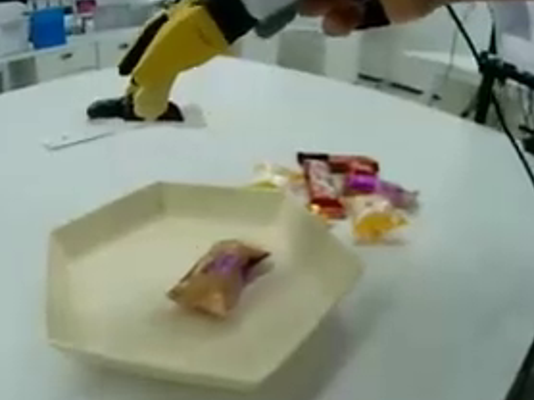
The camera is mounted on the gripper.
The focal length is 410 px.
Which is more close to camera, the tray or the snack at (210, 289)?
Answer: The closer one is the snack.
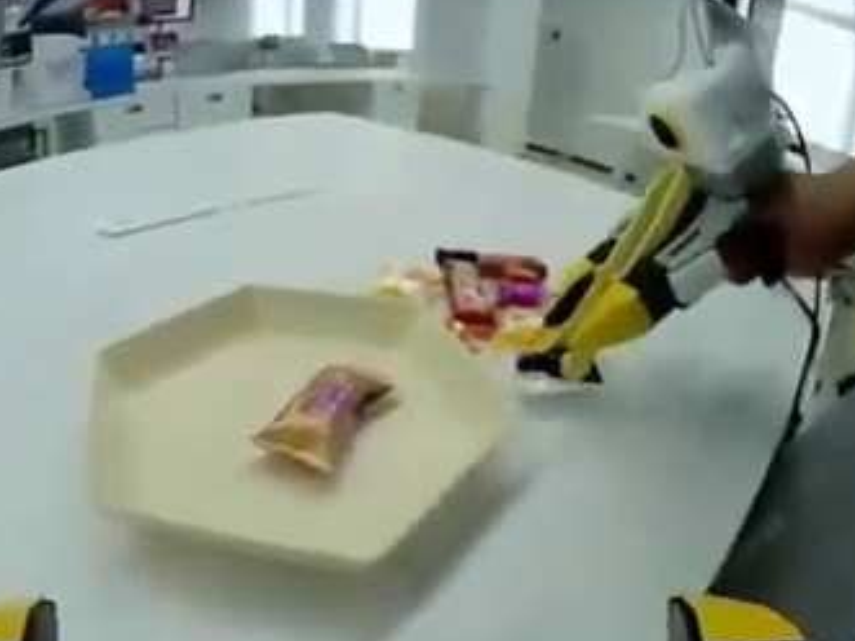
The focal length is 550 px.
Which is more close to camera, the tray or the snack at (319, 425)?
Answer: The closer one is the snack.
